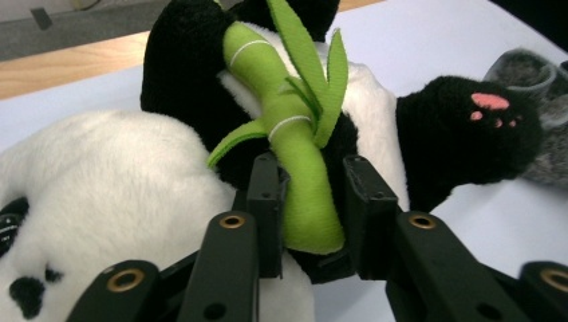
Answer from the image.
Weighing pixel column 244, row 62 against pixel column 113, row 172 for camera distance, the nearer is pixel column 113, row 172.
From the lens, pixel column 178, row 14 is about 4 in away.
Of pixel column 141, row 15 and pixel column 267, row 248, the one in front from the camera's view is pixel column 267, row 248.
